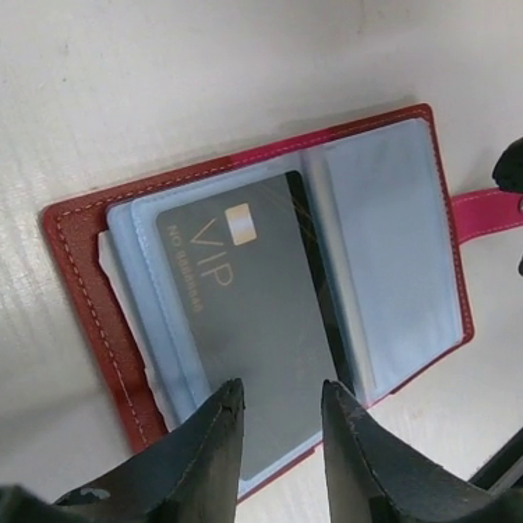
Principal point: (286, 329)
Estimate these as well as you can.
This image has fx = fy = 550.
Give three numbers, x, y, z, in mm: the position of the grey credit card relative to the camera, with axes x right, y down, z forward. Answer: (-14, -25, 162)
